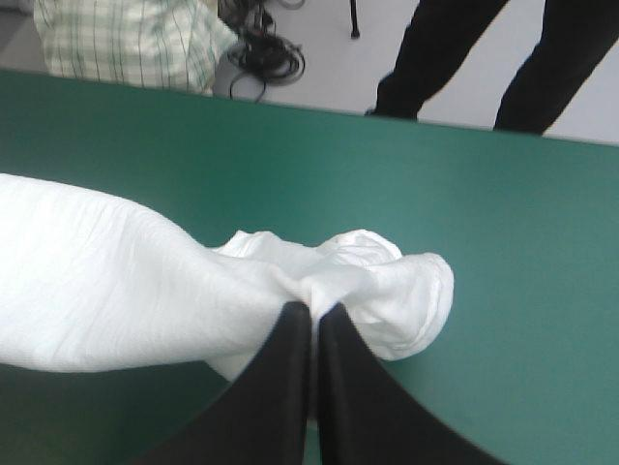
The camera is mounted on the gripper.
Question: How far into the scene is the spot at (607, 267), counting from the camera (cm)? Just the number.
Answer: 40.3

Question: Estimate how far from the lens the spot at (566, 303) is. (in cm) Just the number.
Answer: 39.2

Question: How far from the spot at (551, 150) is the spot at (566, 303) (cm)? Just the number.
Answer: 15.7

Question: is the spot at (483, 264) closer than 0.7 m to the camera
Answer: yep

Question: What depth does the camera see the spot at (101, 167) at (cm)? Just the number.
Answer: 51.9

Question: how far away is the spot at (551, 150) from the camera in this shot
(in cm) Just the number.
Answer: 46.9

